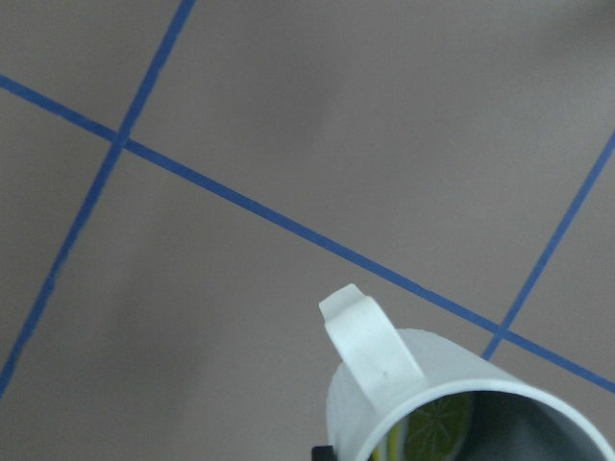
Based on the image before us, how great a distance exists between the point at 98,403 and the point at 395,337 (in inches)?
14.69

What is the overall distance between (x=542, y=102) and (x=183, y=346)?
0.40 meters

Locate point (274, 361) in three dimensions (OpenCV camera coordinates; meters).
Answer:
(-0.032, 0.122, 0.423)

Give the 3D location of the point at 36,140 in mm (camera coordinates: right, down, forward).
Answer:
(-224, -77, 369)

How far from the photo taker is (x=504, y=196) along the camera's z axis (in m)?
0.42

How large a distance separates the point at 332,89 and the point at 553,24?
0.683 ft

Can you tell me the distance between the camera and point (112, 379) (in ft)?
1.34

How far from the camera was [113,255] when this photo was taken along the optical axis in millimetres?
391

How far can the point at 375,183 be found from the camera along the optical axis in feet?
1.33

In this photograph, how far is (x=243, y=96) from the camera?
380mm

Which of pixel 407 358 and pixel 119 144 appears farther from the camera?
pixel 119 144

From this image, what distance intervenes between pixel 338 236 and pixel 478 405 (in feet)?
0.77

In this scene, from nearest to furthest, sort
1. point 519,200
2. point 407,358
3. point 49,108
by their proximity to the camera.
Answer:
point 407,358, point 49,108, point 519,200

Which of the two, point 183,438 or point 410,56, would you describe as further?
point 183,438

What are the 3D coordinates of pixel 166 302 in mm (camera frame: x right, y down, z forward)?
(-127, 62, 403)

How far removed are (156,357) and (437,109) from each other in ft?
1.12

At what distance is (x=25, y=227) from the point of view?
38.0cm

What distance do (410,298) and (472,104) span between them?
0.611 feet

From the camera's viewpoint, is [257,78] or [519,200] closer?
[257,78]

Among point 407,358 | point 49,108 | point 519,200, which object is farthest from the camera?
point 519,200

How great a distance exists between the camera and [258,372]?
423 millimetres

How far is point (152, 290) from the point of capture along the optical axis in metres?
0.40

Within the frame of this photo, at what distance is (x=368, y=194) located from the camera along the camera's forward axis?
405mm
